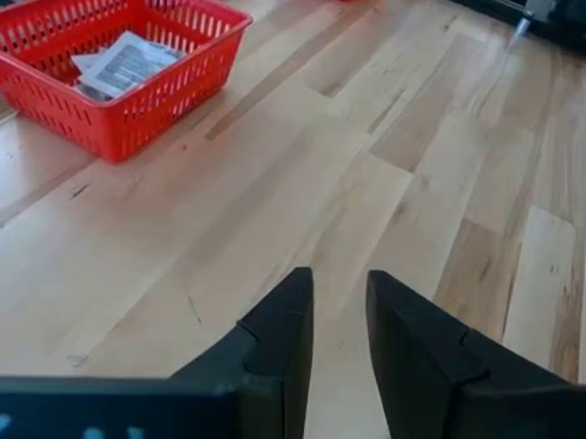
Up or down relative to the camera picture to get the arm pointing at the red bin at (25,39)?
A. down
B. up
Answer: B
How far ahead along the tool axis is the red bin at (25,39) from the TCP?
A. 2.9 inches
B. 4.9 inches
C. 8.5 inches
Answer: C
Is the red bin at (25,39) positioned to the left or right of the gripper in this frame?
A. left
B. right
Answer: A
